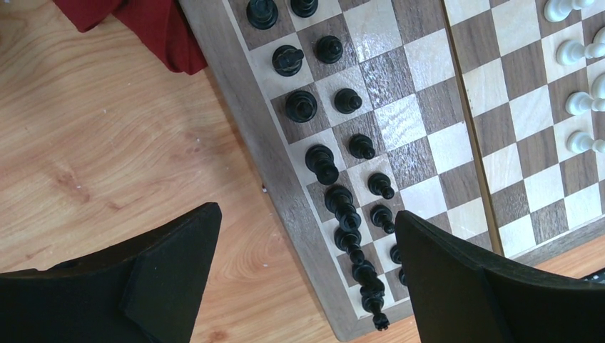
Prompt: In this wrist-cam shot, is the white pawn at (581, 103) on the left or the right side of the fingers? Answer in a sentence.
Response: For alignment with the white pawn at (581, 103), the direction of travel is right.

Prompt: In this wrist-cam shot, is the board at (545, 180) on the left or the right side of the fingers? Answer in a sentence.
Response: For alignment with the board at (545, 180), the direction of travel is right.

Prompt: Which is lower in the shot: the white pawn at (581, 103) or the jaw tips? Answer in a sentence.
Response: The jaw tips are lower in the shot.

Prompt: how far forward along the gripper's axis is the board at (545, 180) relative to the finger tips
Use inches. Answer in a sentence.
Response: In the gripper's forward direction, the gap from the tips to the board at (545, 180) measures 2.6 in.

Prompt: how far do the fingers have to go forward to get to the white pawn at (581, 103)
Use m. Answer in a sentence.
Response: Moving straight along its axis, the tool tip reaches the level of the white pawn at (581, 103) after 0.092 m.

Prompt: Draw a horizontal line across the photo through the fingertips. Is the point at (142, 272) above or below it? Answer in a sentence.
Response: The point at (142, 272) appears below the fingertips in the photo.

